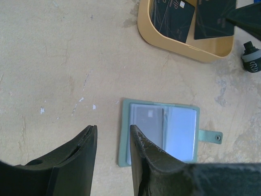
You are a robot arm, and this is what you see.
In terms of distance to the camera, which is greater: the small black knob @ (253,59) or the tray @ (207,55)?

the small black knob

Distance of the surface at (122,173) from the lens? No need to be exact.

27 cm

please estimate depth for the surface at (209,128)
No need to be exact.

36 cm

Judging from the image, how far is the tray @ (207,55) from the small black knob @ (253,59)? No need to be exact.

15 cm

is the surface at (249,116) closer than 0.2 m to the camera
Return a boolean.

false

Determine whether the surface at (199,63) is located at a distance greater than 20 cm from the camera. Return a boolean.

true

